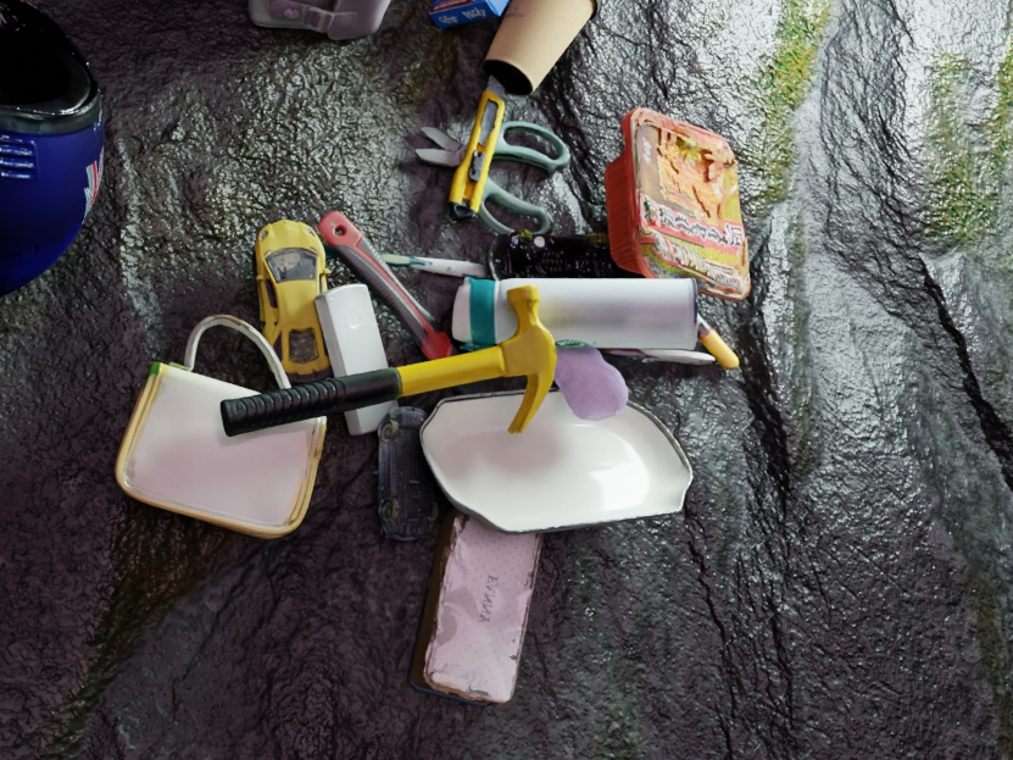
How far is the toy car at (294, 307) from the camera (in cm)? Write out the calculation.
Opposite edges: (288, 219), (300, 376)
Physical size across the view ≈ 14.5 cm
Apparent size = √((300 − 288)² + (376 − 219)²) = 157 px
Focal length ≈ 1120 px
Distance = focal length × physical size / apparent size = 1120 × 14.5 / 157 = 103.4 cm
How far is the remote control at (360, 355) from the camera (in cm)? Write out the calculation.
Opposite edges: (339, 286), (375, 429)
Physical size across the view ≈ 13.5 cm
Apparent size = √((375 − 339)² + (429 − 286)²) = 147 px
Distance = focal length × physical size / apparent size = 1120 × 13.5 / 147 = 102.9 cm
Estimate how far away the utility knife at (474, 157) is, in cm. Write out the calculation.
Opposite edges: (496, 80), (460, 219)
Physical size across the view ≈ 14.5 cm
Apparent size = √((496 − 460)² + (219 − 80)²) = 144 px
Distance = focal length × physical size / apparent size = 1120 × 14.5 / 144 = 112.8 cm
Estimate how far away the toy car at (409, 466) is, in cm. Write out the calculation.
Opposite edges: (401, 406), (409, 541)
Physical size across the view ≈ 12.2 cm
Apparent size = √((409 − 401)² + (541 − 406)²) = 135 px
Distance = focal length × physical size / apparent size = 1120 × 12.2 / 135 = 101.2 cm
